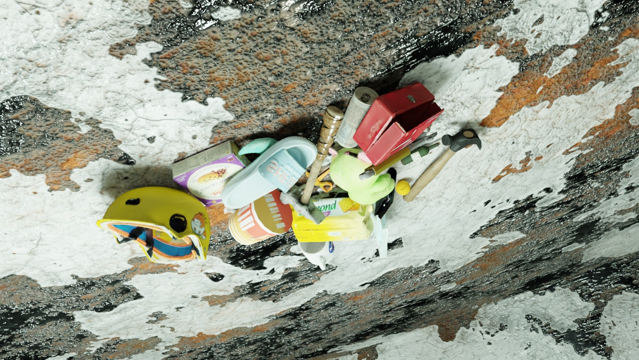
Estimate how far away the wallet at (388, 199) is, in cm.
119.6
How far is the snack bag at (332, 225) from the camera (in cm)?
124.0
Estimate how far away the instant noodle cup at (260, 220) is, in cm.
114.6
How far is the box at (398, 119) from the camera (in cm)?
93.6
